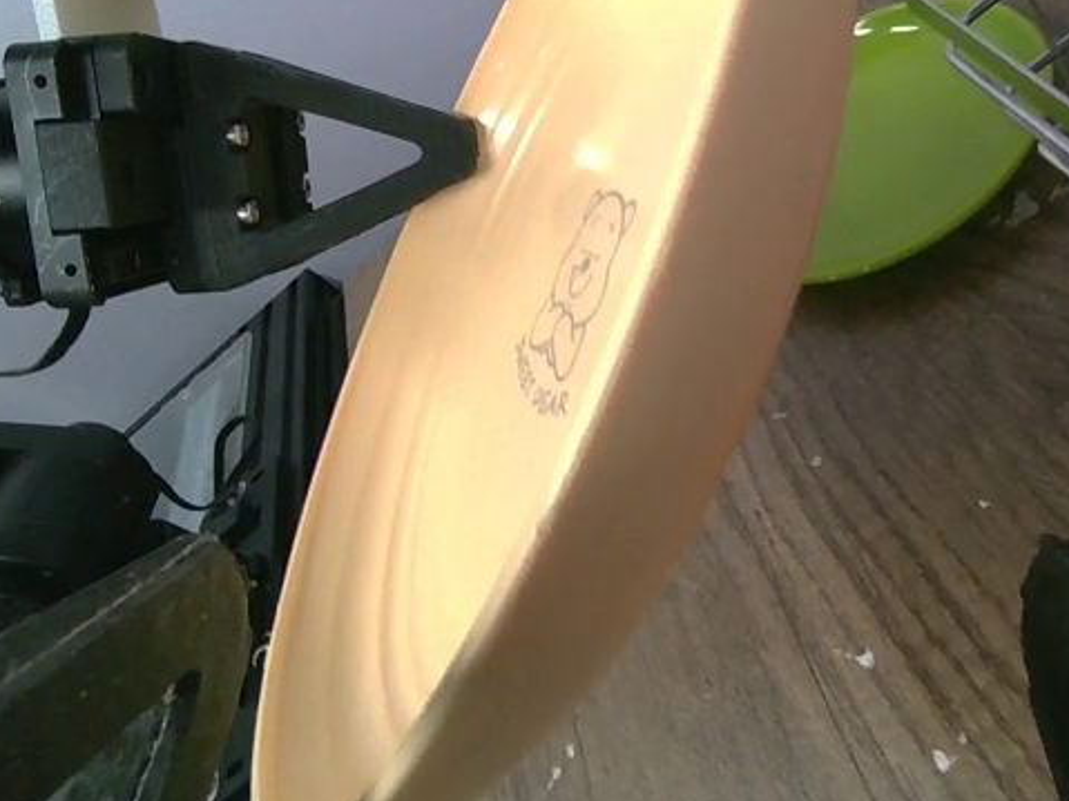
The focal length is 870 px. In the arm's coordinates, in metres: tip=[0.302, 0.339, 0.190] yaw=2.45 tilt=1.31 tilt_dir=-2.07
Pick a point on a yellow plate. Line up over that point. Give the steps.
Yellow plate: pixel (572, 333)
Spot straight below the gripper: below the picture
Offset right in the picture ≈ -0.025 m
Offset up in the picture ≈ 0.063 m
Picture right, in the arm's axes = (cos(yaw), sin(yaw)) = (cos(2.45), sin(2.45)) = (-0.770, 0.638)
Picture up, in the arm's axes = (-sin(yaw), cos(yaw)) = (-0.638, -0.770)
Move = offset right * picture right + offset up * picture up = -0.025 * (-0.770, 0.638) + 0.063 * (-0.638, -0.770) = (-0.021, -0.064) m
Goal = tip + move = (0.302, 0.339) + (-0.021, -0.064) = (0.281, 0.275) m
Length of the move = sqrt((-0.021)^2 + (-0.064)^2) = 0.067 m
Lined up before moving (within 0.02 m)? 0.067 >= 0.02, so no
